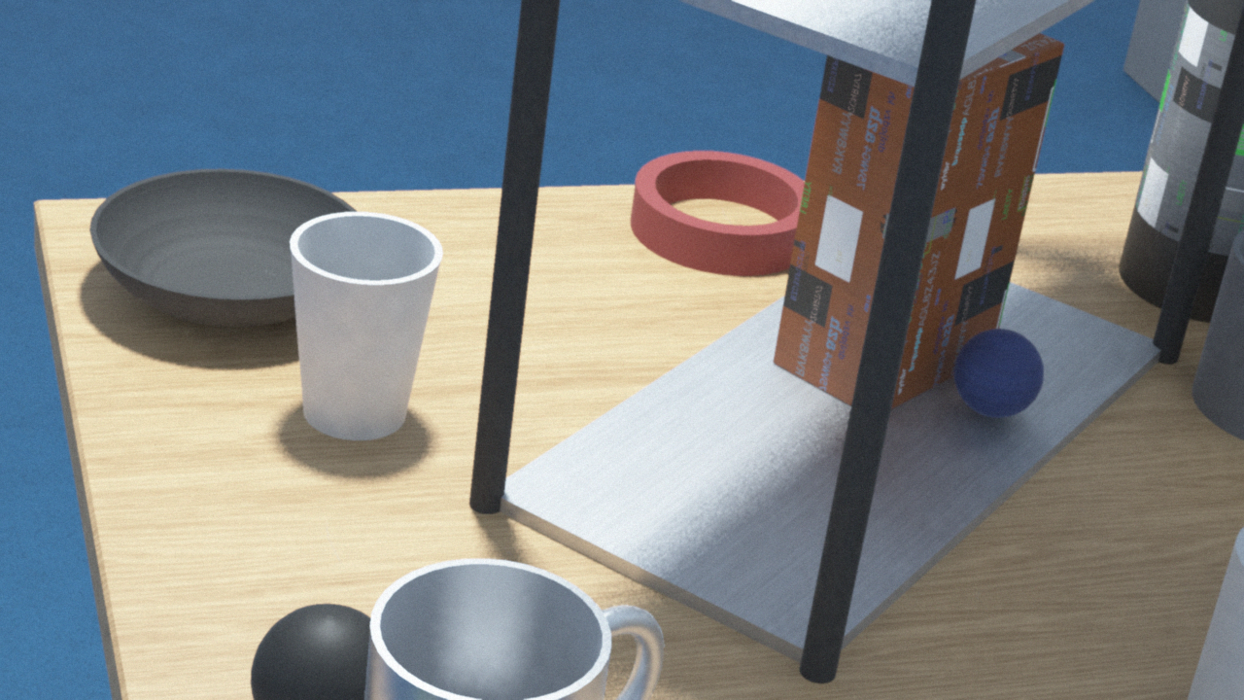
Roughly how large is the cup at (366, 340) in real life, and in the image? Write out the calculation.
Real size ≈ 10.0 cm
Endpoints: (366, 213), (366, 439)
Size in the image = 439 − 213 = 226 px
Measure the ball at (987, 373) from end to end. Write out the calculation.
Real size ≈ 4.0 cm
Endpoints: (954, 373), (1043, 373)
Size in the image = 1043 − 954 = 89 px
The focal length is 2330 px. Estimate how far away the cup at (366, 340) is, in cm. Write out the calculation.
Distance from the camera = focal length × real size ÷ size in the image = 2330 × 10.0 ÷ 226 = 103.1 cm
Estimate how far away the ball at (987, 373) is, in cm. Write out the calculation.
Distance from the camera = focal length × real size ÷ size in the image = 2330 × 4.0 ÷ 89 = 104.7 cm
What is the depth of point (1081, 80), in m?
3.09
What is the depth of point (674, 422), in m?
1.05
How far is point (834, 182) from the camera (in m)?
1.05
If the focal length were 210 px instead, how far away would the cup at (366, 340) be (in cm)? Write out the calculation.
Distance from the camera = focal length × real size ÷ size in the image = 210 × 10.0 ÷ 226 = 9.3 cm
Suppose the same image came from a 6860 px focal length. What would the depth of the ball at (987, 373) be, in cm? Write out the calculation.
Distance from the camera = focal length × real size ÷ size in the image = 6860 × 4.0 ÷ 89 = 308.3 cm
